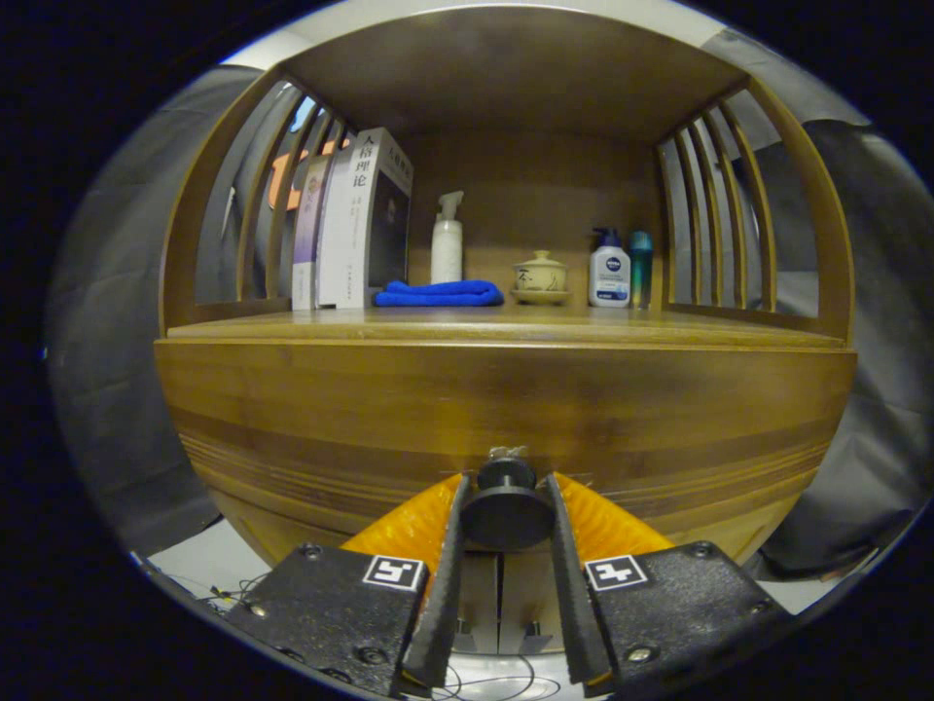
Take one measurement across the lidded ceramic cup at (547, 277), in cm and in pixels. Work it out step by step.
Actual size ~ 6.8 cm
Opposite edges: (514, 276), (566, 278)
Size in pixels = sqrt((566 - 514)**2 + (278 - 276)**2) = 52 px
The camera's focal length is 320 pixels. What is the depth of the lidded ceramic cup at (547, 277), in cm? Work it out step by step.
Depth = focal length * actual size / size in pixels = 320 * 6.8 / 52 = 41.8 cm
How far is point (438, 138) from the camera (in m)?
0.41
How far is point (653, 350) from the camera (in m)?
0.13
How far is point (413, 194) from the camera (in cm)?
43.3
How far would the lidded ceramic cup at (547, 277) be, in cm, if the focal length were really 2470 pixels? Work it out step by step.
Depth = focal length * actual size / size in pixels = 2470 * 6.8 / 52 = 323.0 cm
